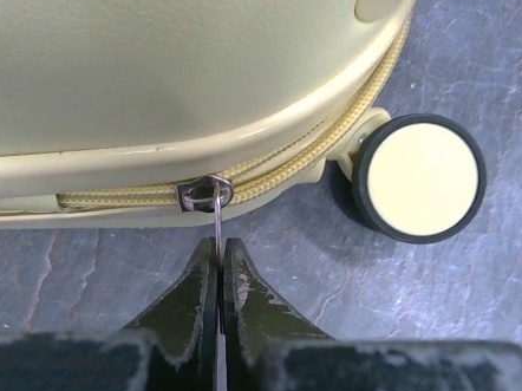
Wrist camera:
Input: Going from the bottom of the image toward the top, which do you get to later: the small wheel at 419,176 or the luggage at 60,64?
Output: The luggage.
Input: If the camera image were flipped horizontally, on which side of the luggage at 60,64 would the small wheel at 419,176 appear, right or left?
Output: Left.
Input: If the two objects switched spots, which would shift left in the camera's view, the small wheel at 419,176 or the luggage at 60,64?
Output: The small wheel.
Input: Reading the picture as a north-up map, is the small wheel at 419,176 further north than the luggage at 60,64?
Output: No.
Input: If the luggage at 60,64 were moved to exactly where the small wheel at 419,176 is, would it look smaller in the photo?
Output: Yes.
